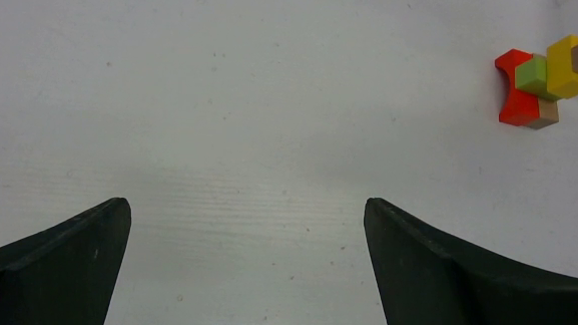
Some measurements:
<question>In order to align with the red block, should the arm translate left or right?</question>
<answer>Right</answer>
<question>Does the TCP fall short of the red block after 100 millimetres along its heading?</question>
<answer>Yes</answer>
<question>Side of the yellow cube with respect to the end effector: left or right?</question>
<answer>Right</answer>
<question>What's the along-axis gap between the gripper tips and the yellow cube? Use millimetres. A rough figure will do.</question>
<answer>216 millimetres</answer>
